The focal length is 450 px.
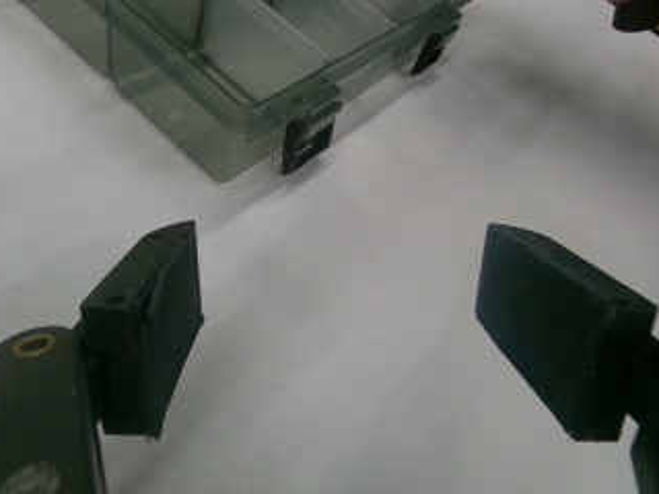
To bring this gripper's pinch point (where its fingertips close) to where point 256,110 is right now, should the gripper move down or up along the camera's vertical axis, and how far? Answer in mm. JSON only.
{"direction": "up", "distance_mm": 45}

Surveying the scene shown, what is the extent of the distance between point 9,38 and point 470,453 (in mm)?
231

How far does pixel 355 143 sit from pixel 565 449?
0.149 m

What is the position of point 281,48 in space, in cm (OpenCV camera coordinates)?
(-1.9, -7.8, 17.3)

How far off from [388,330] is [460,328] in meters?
0.032

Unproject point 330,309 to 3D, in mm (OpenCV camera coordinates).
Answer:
(0, 22, 160)

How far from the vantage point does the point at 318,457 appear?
13.2 cm

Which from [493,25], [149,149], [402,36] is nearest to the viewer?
[149,149]

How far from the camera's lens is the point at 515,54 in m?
0.320

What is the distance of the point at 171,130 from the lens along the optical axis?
165 millimetres

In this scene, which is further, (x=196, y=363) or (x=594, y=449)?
(x=594, y=449)

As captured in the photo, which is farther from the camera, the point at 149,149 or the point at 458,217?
the point at 458,217

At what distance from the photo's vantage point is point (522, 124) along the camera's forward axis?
0.901 ft

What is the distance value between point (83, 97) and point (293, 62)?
82 millimetres

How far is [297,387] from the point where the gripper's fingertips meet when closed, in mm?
52

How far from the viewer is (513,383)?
0.174 meters

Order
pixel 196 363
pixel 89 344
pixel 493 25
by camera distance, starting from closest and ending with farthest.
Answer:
pixel 89 344 < pixel 196 363 < pixel 493 25

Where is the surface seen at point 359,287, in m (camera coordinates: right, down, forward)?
(0.011, 0.015, 0.169)

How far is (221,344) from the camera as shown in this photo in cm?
13.8

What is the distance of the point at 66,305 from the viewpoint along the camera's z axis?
0.411 ft

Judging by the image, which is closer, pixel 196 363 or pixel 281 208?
pixel 196 363

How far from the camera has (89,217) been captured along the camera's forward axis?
0.142 m

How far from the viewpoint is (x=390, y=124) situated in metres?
0.227

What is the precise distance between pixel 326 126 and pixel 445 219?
0.233 ft

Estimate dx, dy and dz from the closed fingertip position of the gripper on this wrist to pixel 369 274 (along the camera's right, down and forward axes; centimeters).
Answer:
(1.4, 0.9, 6.2)

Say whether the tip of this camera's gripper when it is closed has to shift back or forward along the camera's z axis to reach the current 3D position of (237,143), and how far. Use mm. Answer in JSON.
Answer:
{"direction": "forward", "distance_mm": 36}

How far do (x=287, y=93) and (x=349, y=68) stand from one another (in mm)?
39
